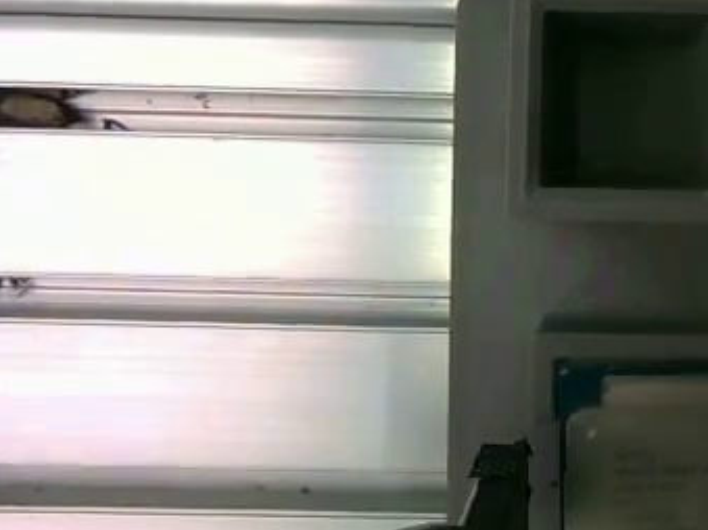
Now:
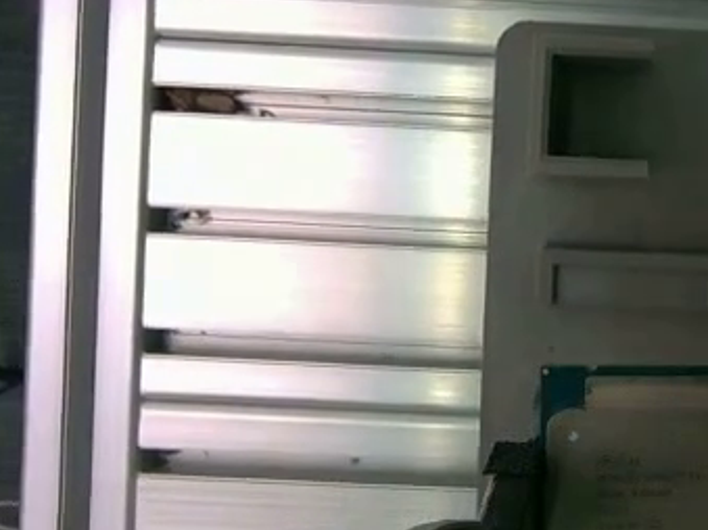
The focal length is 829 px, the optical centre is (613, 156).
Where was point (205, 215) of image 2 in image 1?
[25, 283]
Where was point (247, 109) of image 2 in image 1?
[84, 119]
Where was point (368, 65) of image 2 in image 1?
[263, 46]
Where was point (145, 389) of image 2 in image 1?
out of view
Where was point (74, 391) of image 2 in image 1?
out of view
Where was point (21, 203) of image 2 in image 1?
out of view
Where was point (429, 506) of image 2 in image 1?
out of view
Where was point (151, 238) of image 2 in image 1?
out of view
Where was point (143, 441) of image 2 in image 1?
out of view
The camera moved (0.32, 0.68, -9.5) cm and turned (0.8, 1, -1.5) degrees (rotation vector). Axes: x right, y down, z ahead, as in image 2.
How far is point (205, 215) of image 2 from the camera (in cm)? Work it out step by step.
In image 1: (25, 283)
Lens distortion: too large to triangulate
Estimated depth ≈ 26.9 cm
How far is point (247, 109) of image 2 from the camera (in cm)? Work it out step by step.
In image 1: (84, 119)
Lens distortion: too large to triangulate
Estimated depth ≈ 26.9 cm
